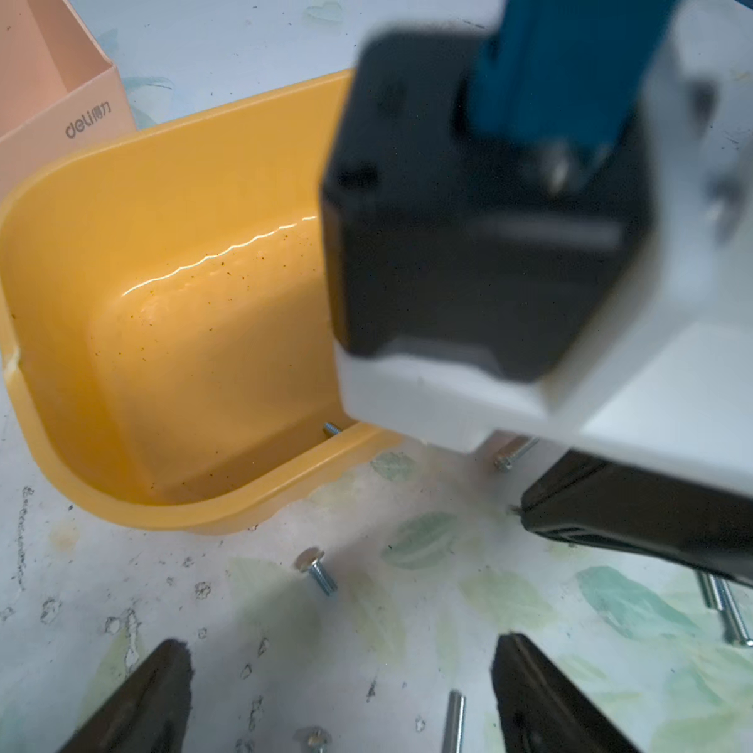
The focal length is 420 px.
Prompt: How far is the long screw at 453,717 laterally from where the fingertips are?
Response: Looks like 0.039 metres to the right.

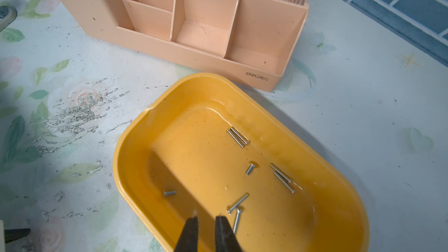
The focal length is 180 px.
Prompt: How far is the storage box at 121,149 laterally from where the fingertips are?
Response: Looks like 0.089 metres to the left.

